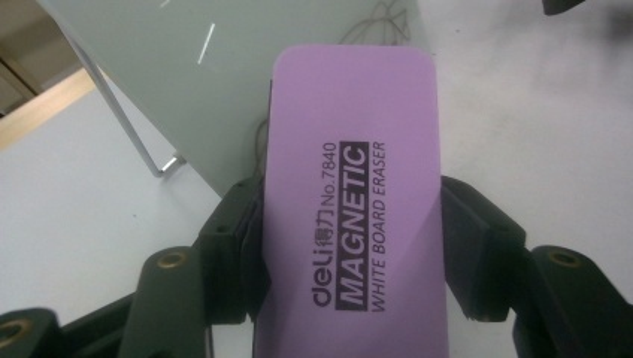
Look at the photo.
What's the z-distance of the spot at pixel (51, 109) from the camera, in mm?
About 363 mm.
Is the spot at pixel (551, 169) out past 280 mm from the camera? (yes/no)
No.
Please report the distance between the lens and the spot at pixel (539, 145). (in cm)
About 22.4 cm.
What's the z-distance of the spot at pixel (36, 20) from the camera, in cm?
About 107.8 cm.
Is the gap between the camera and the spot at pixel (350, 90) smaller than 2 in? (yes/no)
No.
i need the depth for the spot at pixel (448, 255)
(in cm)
About 8.0 cm.
